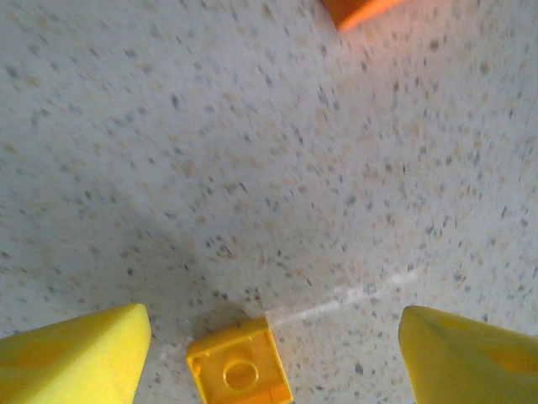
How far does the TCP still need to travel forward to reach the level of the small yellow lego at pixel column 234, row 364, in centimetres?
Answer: 1.3 cm along the approach axis.
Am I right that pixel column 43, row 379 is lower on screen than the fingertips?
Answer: Yes.
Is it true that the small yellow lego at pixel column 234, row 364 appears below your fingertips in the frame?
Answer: Yes.
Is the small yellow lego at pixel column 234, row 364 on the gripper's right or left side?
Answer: That's left.
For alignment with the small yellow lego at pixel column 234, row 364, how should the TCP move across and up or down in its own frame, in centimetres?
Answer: Move the gripper 1.5 cm left and 3.6 cm down.
